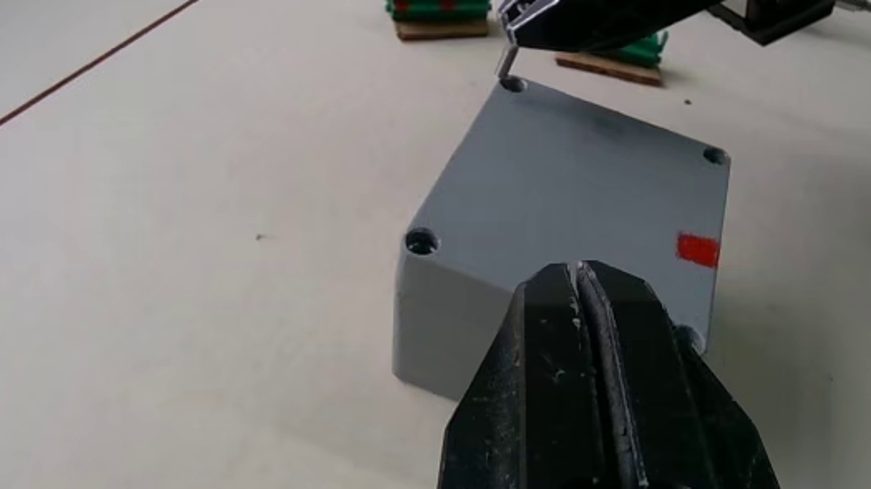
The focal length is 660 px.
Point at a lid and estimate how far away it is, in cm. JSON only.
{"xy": [594, 176], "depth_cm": 17.0}
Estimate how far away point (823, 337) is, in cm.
21.8
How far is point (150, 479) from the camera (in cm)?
15.3
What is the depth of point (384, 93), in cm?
26.4
